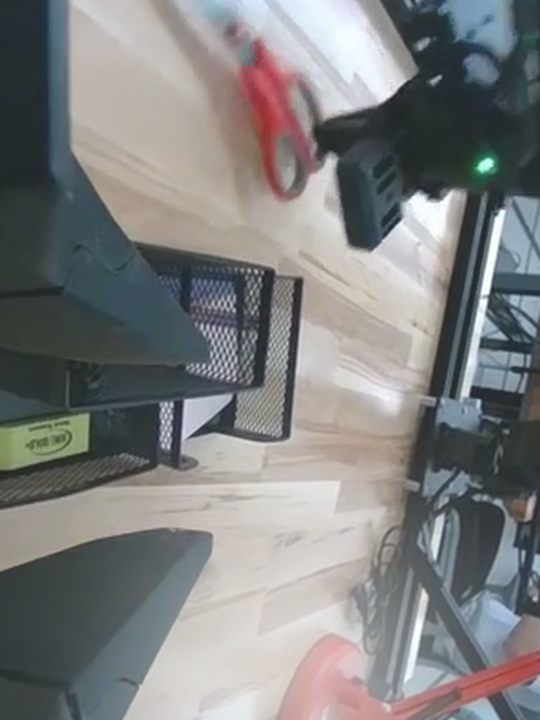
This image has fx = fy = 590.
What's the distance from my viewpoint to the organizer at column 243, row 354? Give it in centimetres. 27.3 centimetres
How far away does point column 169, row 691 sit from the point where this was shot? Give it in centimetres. 39.0 centimetres
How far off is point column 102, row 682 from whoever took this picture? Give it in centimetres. 6.4 centimetres
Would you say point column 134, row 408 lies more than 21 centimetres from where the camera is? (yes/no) Yes
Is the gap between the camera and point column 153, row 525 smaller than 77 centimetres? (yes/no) Yes
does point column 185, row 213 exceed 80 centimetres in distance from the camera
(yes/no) No
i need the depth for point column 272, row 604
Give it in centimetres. 49.1 centimetres
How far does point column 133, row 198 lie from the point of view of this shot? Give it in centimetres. 31.7 centimetres
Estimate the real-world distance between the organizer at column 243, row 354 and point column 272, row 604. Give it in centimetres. 30.6 centimetres
